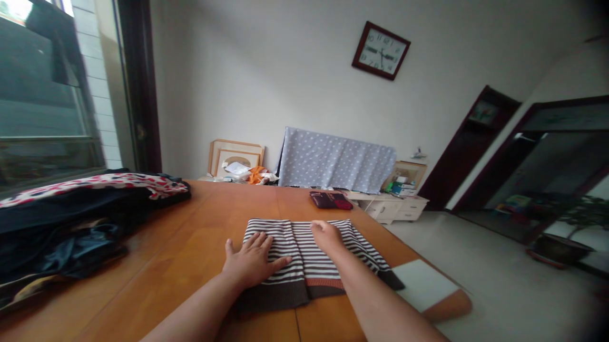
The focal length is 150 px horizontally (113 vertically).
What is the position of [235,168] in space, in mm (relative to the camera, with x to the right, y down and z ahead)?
(-706, -90, 1510)

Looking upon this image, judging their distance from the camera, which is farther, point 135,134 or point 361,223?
point 135,134

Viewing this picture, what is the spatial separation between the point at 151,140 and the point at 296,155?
114.1 centimetres

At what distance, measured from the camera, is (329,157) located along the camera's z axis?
5.181 ft

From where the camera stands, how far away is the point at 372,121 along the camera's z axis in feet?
5.43

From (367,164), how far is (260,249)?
5.596 feet

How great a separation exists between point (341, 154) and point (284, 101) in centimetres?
82.9

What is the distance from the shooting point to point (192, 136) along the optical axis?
1450 millimetres

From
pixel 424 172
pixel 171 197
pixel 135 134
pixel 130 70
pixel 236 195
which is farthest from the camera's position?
pixel 424 172

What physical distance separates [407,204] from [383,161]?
0.86 metres

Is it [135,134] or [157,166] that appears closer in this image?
[135,134]

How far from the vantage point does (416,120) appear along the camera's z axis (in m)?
1.87

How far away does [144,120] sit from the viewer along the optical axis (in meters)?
1.08

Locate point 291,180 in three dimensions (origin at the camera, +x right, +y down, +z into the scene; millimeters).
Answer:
(-146, 75, 1575)

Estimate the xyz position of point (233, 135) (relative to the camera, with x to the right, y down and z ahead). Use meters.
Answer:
(-0.723, -0.531, 1.524)

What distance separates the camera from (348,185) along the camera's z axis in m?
1.76

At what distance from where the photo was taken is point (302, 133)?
4.449 ft

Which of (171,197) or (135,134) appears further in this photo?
(135,134)

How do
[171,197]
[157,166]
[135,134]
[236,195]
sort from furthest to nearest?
[157,166]
[135,134]
[236,195]
[171,197]

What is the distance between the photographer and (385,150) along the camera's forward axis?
1.69 m

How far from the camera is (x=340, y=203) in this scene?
76.6cm

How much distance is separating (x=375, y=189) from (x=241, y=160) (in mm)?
1639

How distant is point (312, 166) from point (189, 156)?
1.22 meters
